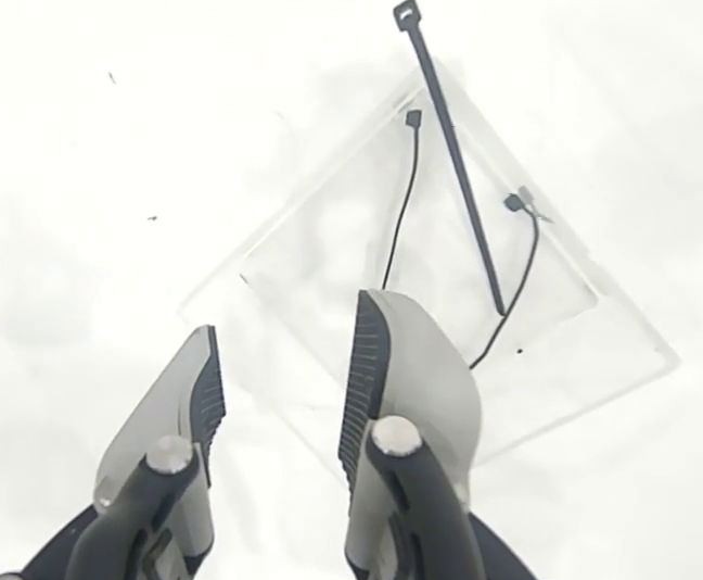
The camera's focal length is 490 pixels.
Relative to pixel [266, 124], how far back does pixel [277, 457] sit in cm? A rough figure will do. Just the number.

4

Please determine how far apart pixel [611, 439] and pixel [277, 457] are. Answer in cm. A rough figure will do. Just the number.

12

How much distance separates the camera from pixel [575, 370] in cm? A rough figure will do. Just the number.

17

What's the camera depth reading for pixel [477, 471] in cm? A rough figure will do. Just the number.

19

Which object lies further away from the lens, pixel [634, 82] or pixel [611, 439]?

pixel [611, 439]

